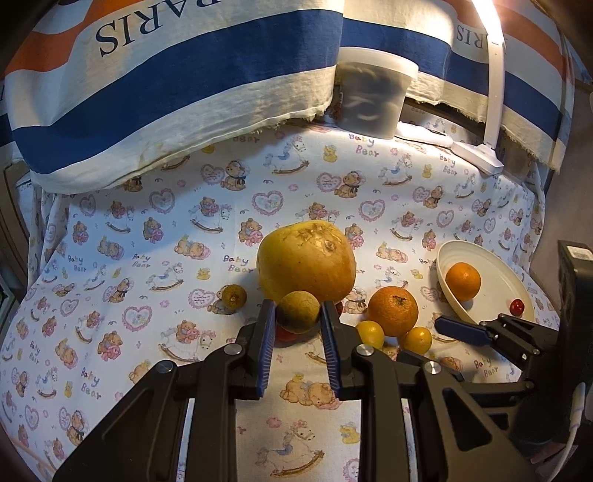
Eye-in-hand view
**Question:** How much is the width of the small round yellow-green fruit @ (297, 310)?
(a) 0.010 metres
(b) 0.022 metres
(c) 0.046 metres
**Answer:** b

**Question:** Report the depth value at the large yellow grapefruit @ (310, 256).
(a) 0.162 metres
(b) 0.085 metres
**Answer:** a

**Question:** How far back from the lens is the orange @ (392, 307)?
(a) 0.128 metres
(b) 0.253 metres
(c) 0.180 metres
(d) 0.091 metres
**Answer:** c

